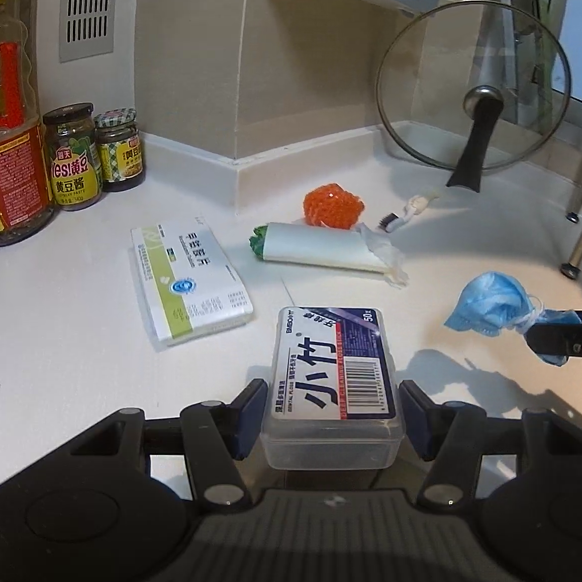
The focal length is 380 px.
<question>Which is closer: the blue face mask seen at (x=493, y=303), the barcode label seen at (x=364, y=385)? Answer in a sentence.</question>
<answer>In this photo, of the blue face mask seen at (x=493, y=303) and the barcode label seen at (x=364, y=385), the one closer to the camera is the barcode label.</answer>
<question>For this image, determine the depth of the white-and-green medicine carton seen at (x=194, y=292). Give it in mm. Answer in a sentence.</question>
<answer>The white-and-green medicine carton seen at (x=194, y=292) is at a depth of 250 mm.</answer>
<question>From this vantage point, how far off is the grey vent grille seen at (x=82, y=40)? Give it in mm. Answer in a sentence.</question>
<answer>Relative to the camera, the grey vent grille seen at (x=82, y=40) sits at a depth of 306 mm.</answer>
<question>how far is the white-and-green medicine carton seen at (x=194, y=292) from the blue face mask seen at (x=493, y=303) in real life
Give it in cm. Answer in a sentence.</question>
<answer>A string stretched from the blue face mask seen at (x=493, y=303) to the white-and-green medicine carton seen at (x=194, y=292) would measure 19.3 cm.</answer>
